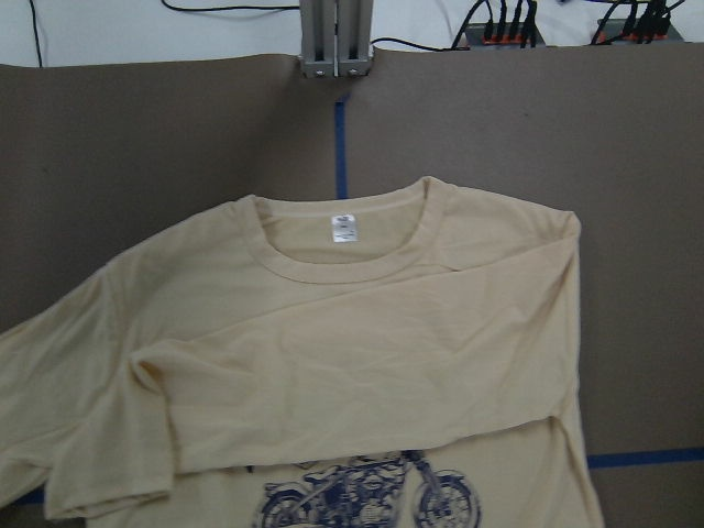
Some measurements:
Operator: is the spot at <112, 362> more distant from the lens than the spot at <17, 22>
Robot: no
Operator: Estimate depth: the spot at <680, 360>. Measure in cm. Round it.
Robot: 43 cm
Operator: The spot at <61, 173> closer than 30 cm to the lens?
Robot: no
